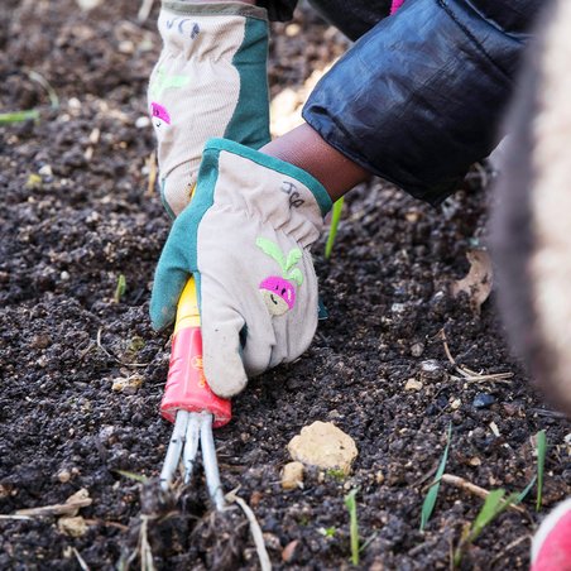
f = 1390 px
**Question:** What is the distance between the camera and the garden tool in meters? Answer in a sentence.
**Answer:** It's roughly 0.780m from the lens.

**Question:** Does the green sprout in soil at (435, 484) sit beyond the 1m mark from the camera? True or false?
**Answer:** false

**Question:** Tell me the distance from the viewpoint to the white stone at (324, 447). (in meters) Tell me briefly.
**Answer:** Roughly 0.781m.

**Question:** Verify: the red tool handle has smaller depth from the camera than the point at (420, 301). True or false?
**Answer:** true

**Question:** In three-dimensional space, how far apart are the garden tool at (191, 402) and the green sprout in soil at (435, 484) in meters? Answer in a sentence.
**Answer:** My estimate is 0.142m.

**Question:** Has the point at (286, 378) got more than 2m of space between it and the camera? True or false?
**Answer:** false

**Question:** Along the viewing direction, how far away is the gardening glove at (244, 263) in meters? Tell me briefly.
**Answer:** Roughly 0.809m.

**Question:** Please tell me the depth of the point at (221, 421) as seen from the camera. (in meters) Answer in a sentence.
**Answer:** It's about 0.791m away.

